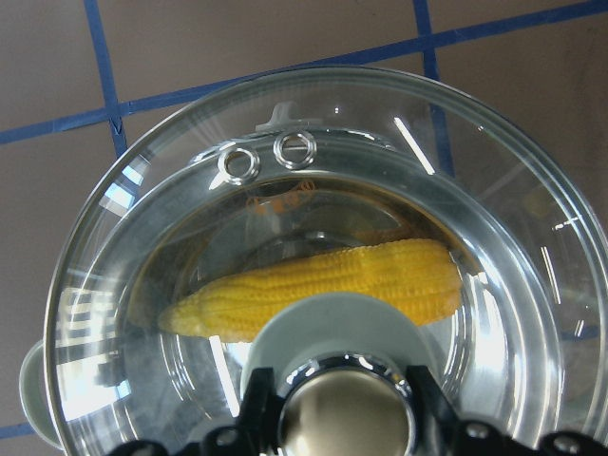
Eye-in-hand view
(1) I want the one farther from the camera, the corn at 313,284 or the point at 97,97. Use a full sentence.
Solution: Between the point at 97,97 and the corn at 313,284, the one that lies farther from the camera is the point at 97,97.
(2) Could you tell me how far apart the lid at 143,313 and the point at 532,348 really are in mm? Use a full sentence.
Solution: The Euclidean distance from the lid at 143,313 to the point at 532,348 measures 196 millimeters.
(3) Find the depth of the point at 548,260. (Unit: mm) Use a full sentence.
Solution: Judging by eye, the point at 548,260 is 203 millimeters from the camera.
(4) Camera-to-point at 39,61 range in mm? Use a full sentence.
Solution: The camera sees the point at 39,61 at a depth of 337 millimeters.
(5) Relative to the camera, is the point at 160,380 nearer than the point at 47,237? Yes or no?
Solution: Yes
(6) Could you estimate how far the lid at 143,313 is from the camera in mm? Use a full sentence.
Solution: The image puts the lid at 143,313 at a depth of 229 millimeters.
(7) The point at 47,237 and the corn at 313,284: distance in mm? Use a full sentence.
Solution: The straight-line distance between the point at 47,237 and the corn at 313,284 is 237 millimeters.
